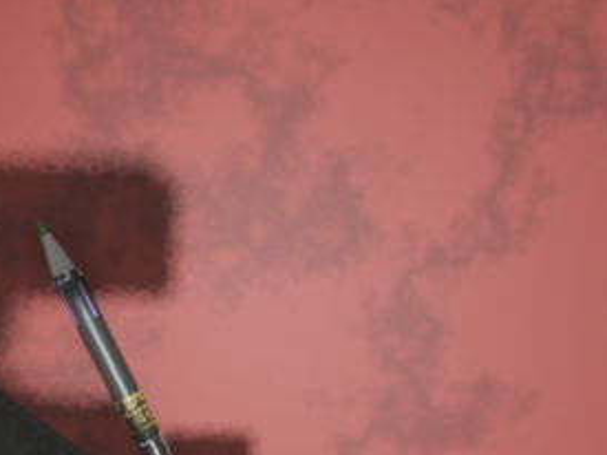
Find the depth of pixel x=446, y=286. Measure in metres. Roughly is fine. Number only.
0.17
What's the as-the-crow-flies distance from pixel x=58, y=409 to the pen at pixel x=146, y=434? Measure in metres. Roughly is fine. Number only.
0.03
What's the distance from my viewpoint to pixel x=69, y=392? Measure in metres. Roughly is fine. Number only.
0.14
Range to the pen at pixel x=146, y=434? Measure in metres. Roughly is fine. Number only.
0.14
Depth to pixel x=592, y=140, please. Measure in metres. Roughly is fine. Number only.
0.18
